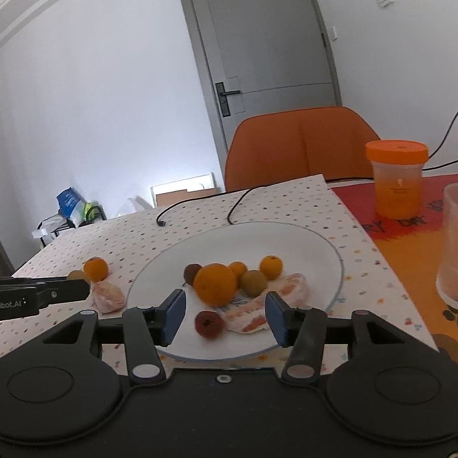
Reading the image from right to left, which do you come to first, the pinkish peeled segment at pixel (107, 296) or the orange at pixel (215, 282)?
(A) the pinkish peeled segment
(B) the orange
(B)
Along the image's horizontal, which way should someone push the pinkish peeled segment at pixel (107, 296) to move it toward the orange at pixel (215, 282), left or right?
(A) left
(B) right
(B)
